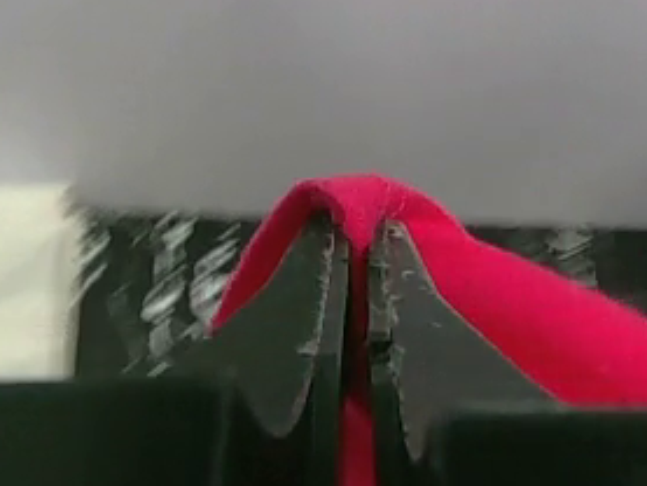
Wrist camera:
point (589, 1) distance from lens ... 0.673 metres
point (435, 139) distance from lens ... 0.781 metres
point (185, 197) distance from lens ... 0.807 metres
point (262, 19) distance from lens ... 0.657 metres
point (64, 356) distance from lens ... 0.707 metres
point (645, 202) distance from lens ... 0.886 metres
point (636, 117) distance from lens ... 0.786 metres
